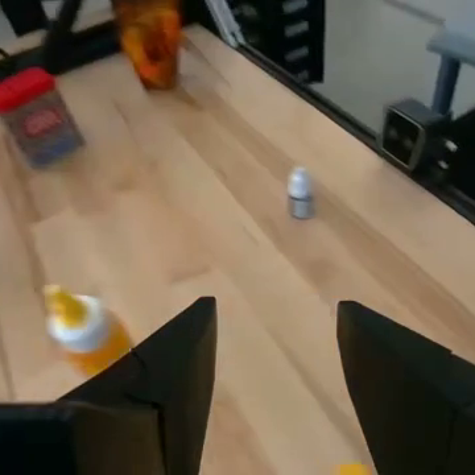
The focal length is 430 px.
hey, quick one: if someone slid the orange-yellow bottle seen at 90,334 over to the small white-capped bottle seen at 301,197, would it be getting closer to the camera or farther from it?
Options: closer | farther
farther
In image terms, is the needed movement of the small white-capped bottle seen at 301,197 to the left or to the right to align it with the gripper?
Options: left | right
left
Versus the small white-capped bottle seen at 301,197, is the orange-yellow bottle seen at 90,334 further right or further left in the image?
Options: right | left
left
Which direction on screen, down or up, brings the small white-capped bottle seen at 301,197 to the orange-yellow bottle seen at 90,334?
Options: down | up
down
